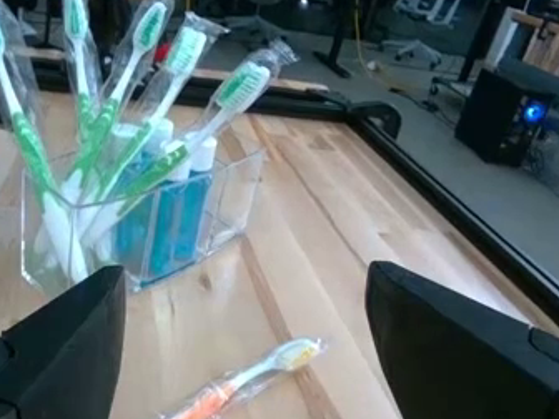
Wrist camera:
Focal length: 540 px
Given the surface at [494, 17] and the surface at [192, 283], return the one farther from the camera. surface at [494, 17]
Give me the range from the camera to the surface at [416, 60]. In cm, please. Number only. 544.6
What distance is the surface at [315, 118] from the camera at, in cm? Number only. 76.8
between the surface at [107, 7] and the surface at [316, 236] which is further from camera surface at [107, 7]
How far do you reckon the surface at [107, 7] is from the surface at [416, 60], in cm? Number only. 522.1
Give the depth of the surface at [380, 328] relative to the camera. In cm, please. Number only. 11.5
